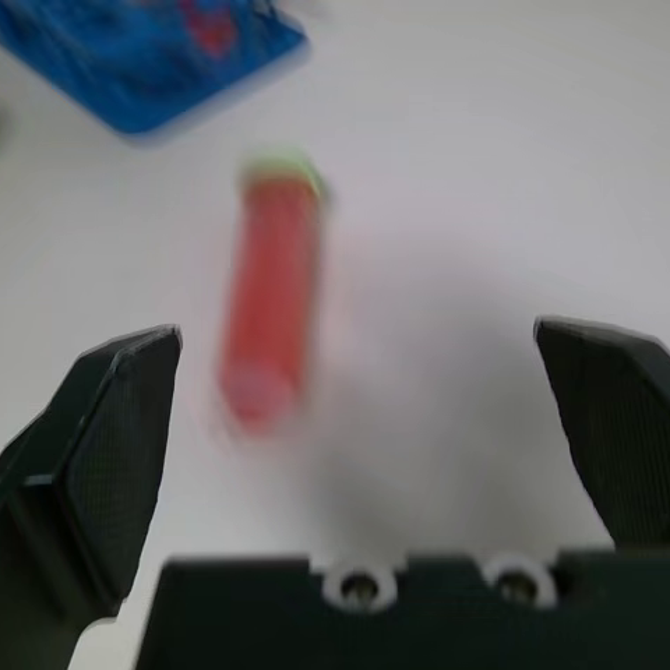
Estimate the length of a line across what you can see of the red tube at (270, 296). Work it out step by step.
True size ≈ 3.2 cm
Edges: (229, 292), (314, 302)
Size in the image = √((314 − 229)² + (302 − 292)²) = 86 px
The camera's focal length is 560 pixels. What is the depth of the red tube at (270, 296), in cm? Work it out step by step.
Depth = focal length × true size / size in the image = 560 × 3.2 / 86 = 20.8 cm
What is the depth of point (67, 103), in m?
0.29
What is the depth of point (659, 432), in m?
0.07
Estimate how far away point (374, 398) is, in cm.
18.7
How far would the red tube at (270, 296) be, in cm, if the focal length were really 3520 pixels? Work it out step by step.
Depth = focal length × true size / size in the image = 3520 × 3.2 / 86 = 131.0 cm
